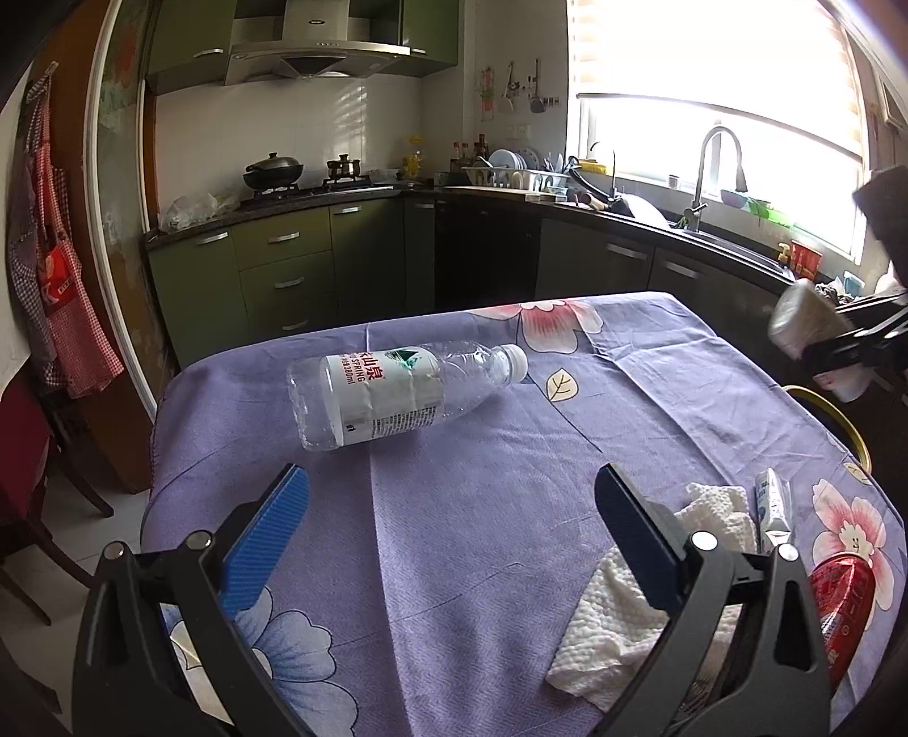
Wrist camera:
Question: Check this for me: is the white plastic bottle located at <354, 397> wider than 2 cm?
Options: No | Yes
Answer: Yes

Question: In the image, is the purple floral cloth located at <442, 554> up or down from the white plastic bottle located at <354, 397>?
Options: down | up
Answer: down

